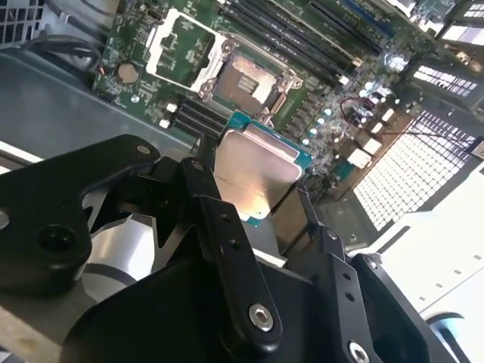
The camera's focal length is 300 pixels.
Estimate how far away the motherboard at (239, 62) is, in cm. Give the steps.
Physical size ≈ 30.3 cm
Endpoints: (110, 33), (390, 97)
Size in pixels = √((390 − 110)² + (97 − 33)²) = 287 px
Depth = focal length × physical size / size in pixels = 300 × 30.3 / 287 = 31.7 cm
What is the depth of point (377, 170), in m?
0.32
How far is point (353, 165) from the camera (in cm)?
36.0
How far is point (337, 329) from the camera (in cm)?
6.9
